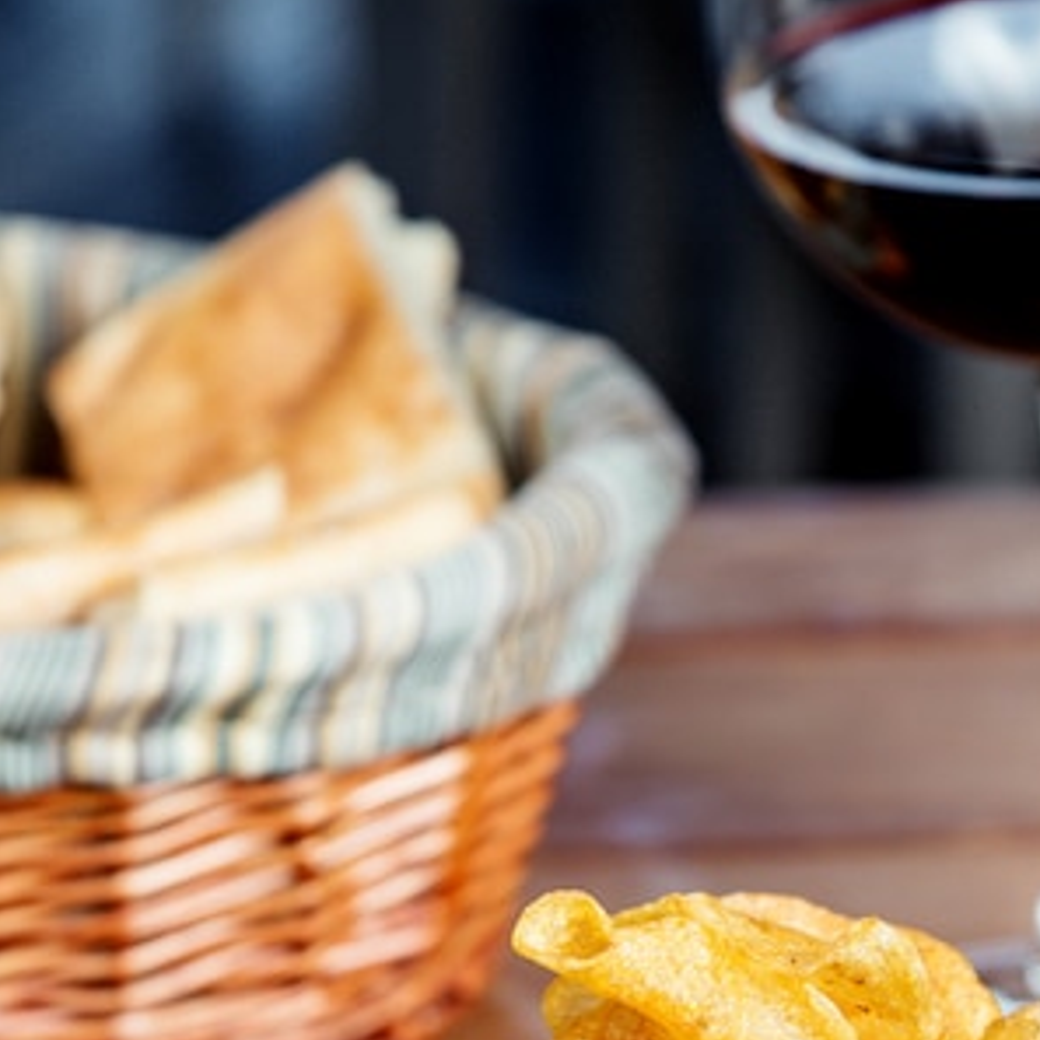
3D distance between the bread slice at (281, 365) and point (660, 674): 13.2 centimeters.
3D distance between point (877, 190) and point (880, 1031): 20.6 centimeters.
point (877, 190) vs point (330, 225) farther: Point (330, 225).
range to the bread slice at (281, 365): 90.9 centimeters.
